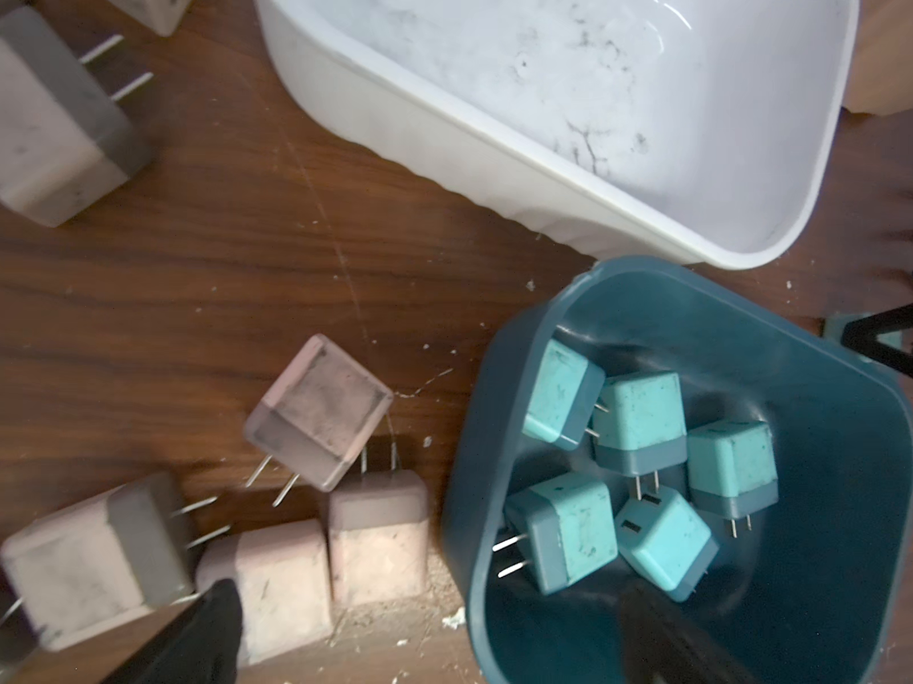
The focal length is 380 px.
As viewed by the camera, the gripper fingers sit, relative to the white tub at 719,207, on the left.
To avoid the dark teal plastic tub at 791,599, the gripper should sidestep left.
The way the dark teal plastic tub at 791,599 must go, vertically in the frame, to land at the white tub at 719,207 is up.
